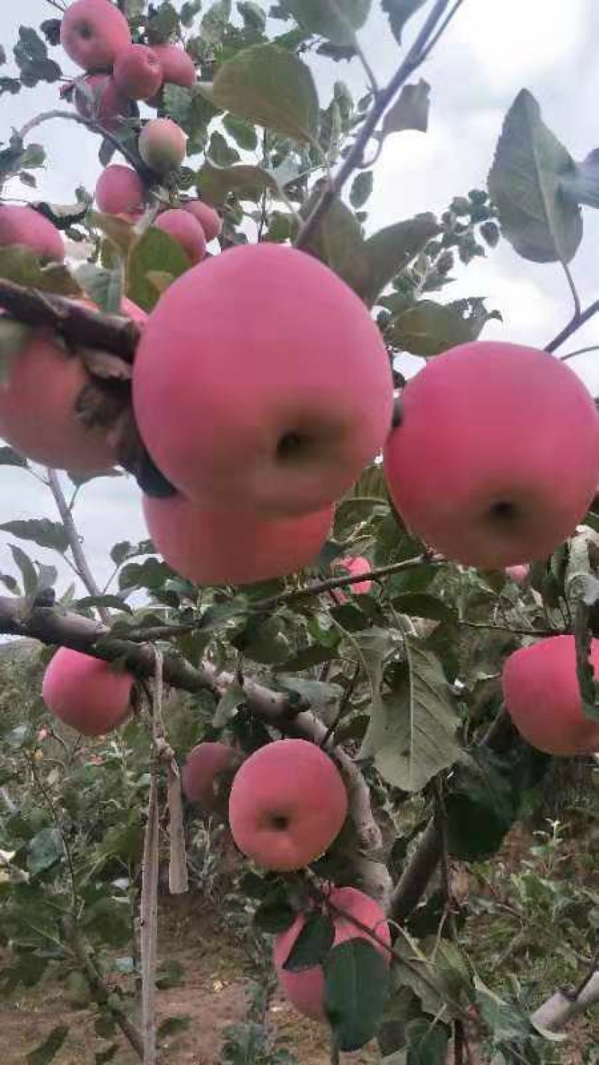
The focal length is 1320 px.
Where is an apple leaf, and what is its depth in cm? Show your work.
Location: (533, 186)
Edges: (516, 97), (548, 261)
Apparent span = √((548 - 516)² + (261 - 97)²) = 167 px
Actual span ≈ 7.1 cm
Depth = focal length × actual span / apparent span = 1320 × 7.1 / 167 = 56.1 cm
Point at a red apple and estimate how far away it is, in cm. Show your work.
Location: (263, 383)
Edges: (237, 249), (284, 514)
Apparent span = √((284 - 237)² + (514 - 249)²) = 269 px
Actual span ≈ 9.5 cm
Depth = focal length × actual span / apparent span = 1320 × 9.5 / 269 = 46.6 cm
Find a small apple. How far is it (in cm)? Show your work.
Location: (86, 693)
Edges: (47, 668), (126, 717)
Apparent span = √((126 - 47)² + (717 - 668)²) = 93 px
Actual span ≈ 6.6 cm
Depth = focal length × actual span / apparent span = 1320 × 6.6 / 93 = 93.7 cm
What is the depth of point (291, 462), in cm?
47.9
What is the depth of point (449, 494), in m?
0.502
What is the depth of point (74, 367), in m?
0.481
